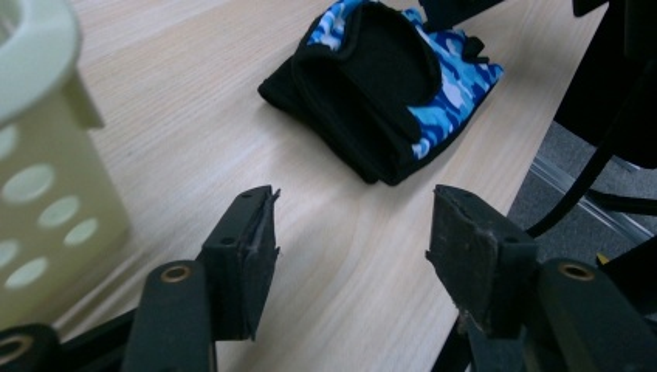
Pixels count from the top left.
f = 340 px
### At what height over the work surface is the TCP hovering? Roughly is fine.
1 inch.

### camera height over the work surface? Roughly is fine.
5 inches.

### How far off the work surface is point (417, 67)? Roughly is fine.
1 inch.

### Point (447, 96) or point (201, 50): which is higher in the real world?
Point (447, 96).

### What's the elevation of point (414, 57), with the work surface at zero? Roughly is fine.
1 inch.

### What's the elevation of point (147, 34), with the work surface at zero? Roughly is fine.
0 inches.

